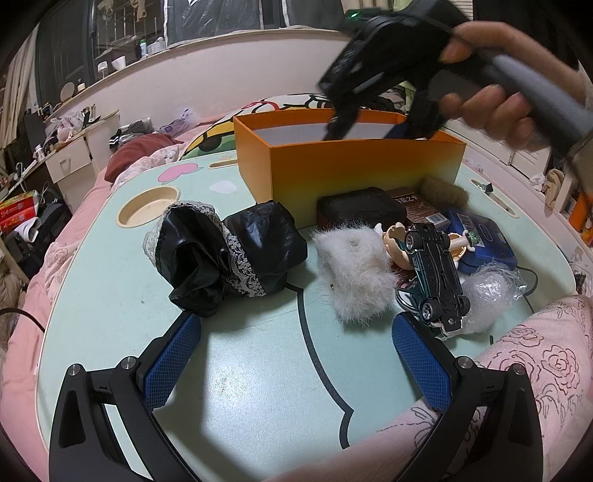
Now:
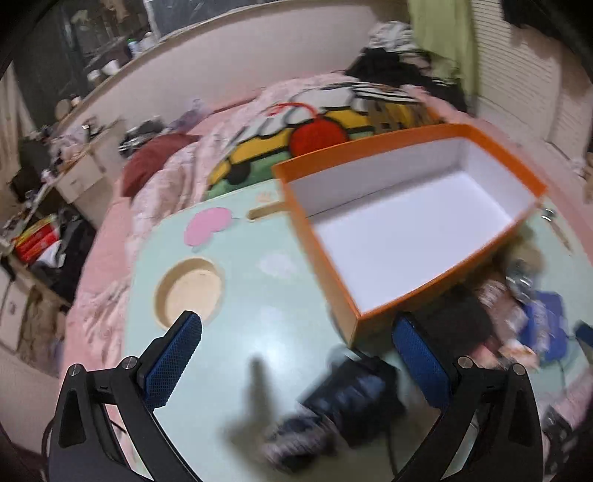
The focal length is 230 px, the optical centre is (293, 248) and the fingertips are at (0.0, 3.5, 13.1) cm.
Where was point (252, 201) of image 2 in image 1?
[216, 160]
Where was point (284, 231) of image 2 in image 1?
[235, 173]
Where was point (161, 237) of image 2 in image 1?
[137, 182]
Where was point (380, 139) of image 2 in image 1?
[326, 112]
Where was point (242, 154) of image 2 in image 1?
[217, 130]
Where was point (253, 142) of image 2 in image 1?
[227, 123]
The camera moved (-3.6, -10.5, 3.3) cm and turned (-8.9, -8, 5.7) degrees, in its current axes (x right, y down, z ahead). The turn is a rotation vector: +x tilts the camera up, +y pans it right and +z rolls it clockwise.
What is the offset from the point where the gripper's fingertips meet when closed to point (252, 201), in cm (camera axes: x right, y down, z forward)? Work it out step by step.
In image 1: (216, 160)
Lens distortion: too large to triangulate
Depth ≈ 24.1 cm
Right of the camera ≈ -4.5 cm
Down from the camera ≈ -5.0 cm
From the fingertips = (right, down, depth) − fingertips = (-4.5, -5.0, 24.1) − (0.0, 3.5, 13.1) = (-4.5, -8.5, 11.0) cm
Is that point where the fingertips would close? no
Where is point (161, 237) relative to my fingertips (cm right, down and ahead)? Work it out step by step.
In image 1: (137, 182)
Lens distortion: too large to triangulate
Depth ≈ 24.2 cm
Right of the camera ≈ -15.8 cm
Down from the camera ≈ -1.3 cm
From the fingertips = (right, down, depth) − fingertips = (-15.8, -1.3, 24.2) − (0.0, 3.5, 13.1) = (-15.8, -4.8, 11.1) cm
Is that point where the fingertips would close? no
